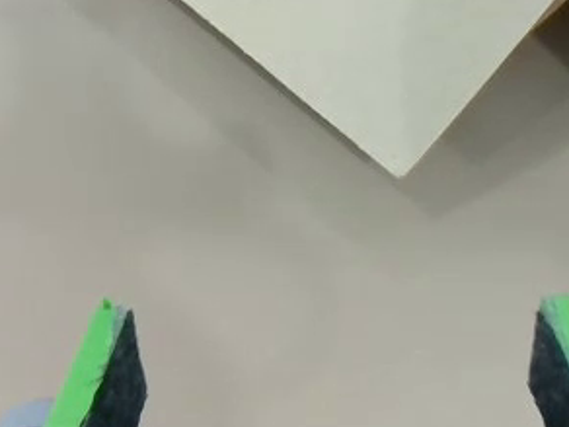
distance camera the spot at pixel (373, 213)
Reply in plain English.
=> In this image, the depth of the spot at pixel (373, 213) is roughly 39.0 centimeters.
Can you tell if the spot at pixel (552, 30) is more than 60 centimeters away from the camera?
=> nope
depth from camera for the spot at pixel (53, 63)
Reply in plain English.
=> The spot at pixel (53, 63) has a depth from the camera of 39.2 centimeters.
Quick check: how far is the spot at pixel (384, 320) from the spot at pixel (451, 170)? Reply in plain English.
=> distance from the spot at pixel (384, 320) to the spot at pixel (451, 170) is roughly 9.2 centimeters
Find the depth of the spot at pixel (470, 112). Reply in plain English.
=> Relative to the camera, the spot at pixel (470, 112) sits at a depth of 39.5 centimeters.
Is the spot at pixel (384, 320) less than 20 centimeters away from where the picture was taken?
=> nope
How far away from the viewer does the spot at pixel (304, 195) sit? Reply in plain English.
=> The estimated depth of the spot at pixel (304, 195) from the camera is 39.0 centimeters.
